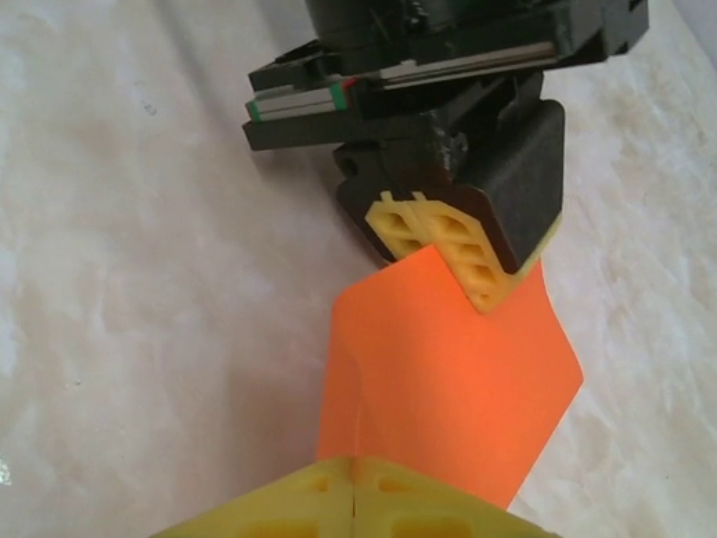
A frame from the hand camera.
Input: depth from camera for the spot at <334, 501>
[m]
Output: 0.073 meters
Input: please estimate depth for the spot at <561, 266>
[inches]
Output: 10.6 inches
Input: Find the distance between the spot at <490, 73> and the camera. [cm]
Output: 12.1 centimeters
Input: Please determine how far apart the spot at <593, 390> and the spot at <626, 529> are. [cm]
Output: 5.9 centimeters
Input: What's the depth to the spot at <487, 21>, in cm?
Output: 11.5 centimeters
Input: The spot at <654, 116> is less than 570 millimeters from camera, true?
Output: yep
